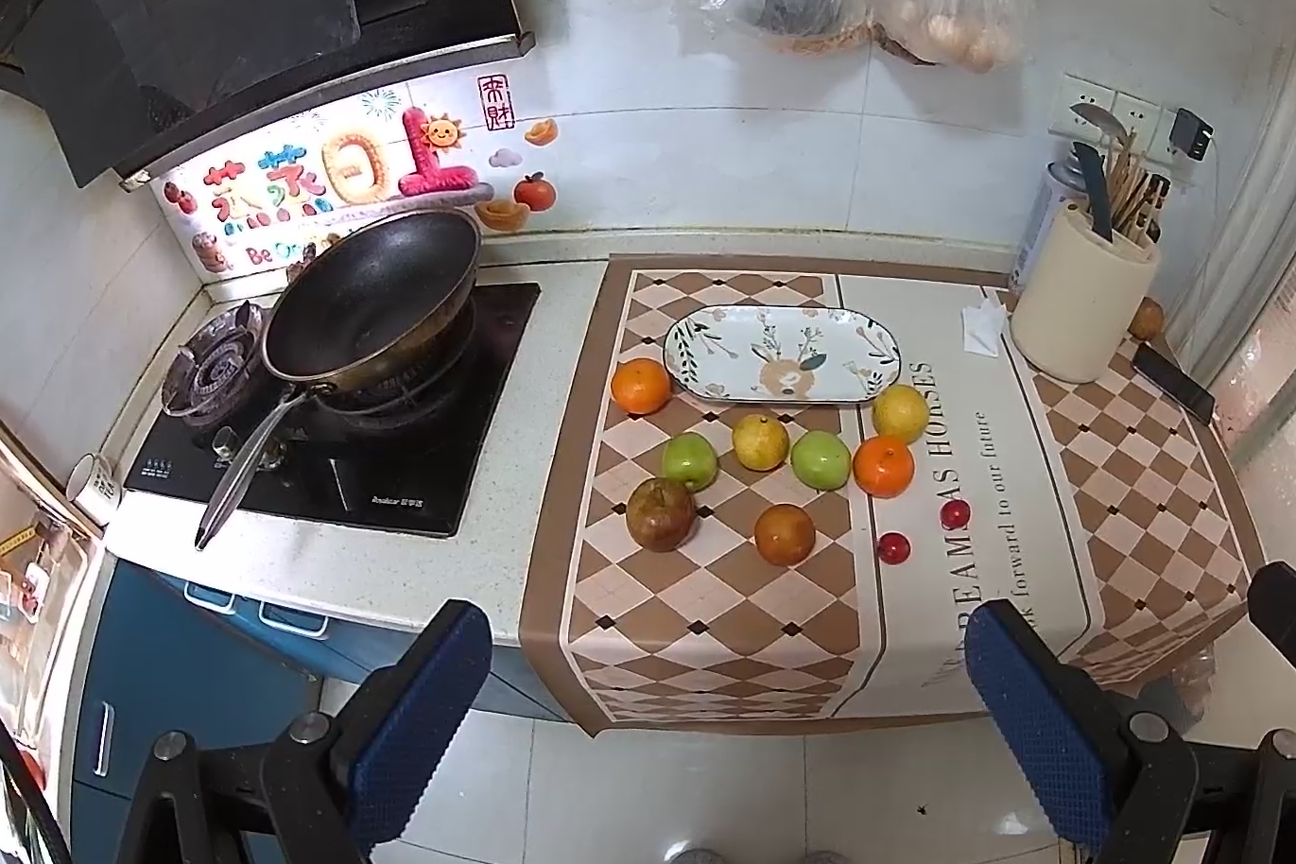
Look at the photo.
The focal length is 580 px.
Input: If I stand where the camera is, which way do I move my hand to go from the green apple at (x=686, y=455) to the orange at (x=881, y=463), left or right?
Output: Right.
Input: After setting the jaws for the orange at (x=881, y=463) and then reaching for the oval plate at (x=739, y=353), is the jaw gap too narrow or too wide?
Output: Too narrow.
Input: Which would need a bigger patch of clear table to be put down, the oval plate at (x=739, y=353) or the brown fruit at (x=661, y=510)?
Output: The oval plate.
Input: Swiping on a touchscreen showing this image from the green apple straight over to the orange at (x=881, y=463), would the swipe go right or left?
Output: Right.
